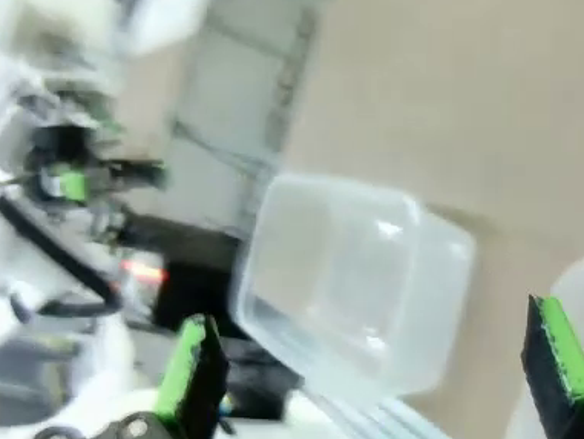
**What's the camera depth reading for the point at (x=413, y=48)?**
706 millimeters

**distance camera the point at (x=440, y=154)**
620 millimeters

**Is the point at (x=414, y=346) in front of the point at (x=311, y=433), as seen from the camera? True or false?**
true

